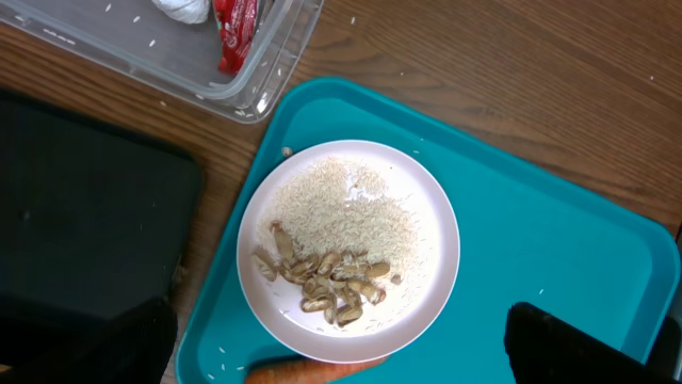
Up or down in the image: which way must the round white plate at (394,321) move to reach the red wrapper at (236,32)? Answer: Up.
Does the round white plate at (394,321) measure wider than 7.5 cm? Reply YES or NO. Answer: YES.
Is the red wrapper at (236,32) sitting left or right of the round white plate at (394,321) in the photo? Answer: Left.
